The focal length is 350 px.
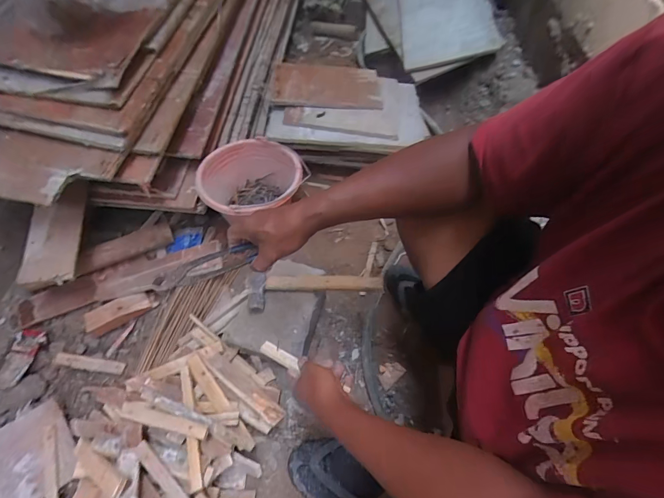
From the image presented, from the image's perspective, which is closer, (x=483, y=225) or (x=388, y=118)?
(x=483, y=225)

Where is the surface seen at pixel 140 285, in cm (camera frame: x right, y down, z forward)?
(-47.0, 8.9, 84.8)

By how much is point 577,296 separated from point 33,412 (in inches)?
38.27

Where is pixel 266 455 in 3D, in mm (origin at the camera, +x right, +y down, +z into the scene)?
(-127, 399, 668)

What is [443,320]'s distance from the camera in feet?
2.183

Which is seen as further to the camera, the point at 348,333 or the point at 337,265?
the point at 337,265

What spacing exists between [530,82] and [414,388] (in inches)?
38.08

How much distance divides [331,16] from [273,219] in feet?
5.427

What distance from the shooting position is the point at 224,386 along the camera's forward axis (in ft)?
2.220

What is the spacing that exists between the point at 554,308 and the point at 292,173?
0.773 metres

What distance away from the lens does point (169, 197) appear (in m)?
0.850

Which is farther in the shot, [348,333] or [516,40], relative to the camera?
[516,40]

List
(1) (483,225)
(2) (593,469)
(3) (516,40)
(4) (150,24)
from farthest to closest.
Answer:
(3) (516,40) → (4) (150,24) → (1) (483,225) → (2) (593,469)

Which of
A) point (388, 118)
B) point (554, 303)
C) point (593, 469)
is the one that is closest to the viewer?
point (593, 469)

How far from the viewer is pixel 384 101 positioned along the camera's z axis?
1.016 meters

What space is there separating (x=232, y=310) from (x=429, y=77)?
0.981 metres

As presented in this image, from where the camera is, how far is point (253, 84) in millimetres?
1122

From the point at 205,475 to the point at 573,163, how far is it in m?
0.649

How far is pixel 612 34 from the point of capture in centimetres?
82.5

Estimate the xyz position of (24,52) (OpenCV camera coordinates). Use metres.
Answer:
(-0.670, -0.429, 0.752)

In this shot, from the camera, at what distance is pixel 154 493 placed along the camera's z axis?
543mm

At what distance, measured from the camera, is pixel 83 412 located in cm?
74.5

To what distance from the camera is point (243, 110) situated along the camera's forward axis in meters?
1.083
